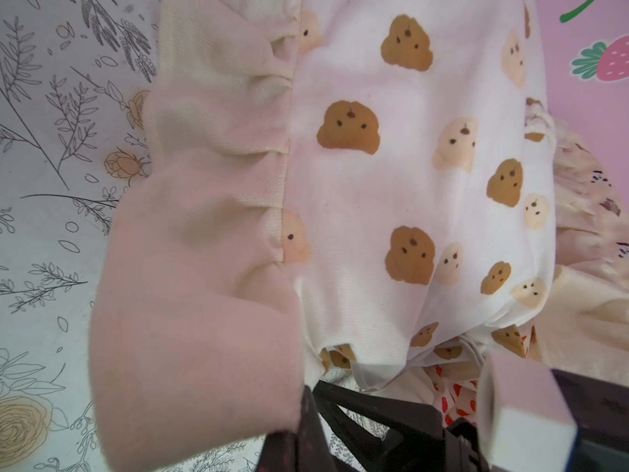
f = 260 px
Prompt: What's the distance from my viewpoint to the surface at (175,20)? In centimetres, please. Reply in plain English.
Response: Measured from the camera, the surface at (175,20) is 15.3 centimetres away.

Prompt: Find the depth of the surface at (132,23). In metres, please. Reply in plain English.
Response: The distance between the lens and the surface at (132,23) is 0.168 metres.

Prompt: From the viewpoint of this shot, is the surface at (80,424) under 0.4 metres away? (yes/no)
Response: Yes.

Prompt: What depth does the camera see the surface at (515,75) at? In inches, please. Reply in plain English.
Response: Along the camera's viewing axis, the surface at (515,75) is 8.3 inches out.

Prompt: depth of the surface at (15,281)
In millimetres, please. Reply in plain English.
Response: The depth of the surface at (15,281) is 139 millimetres.

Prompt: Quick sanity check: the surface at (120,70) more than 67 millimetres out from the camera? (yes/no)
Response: Yes.

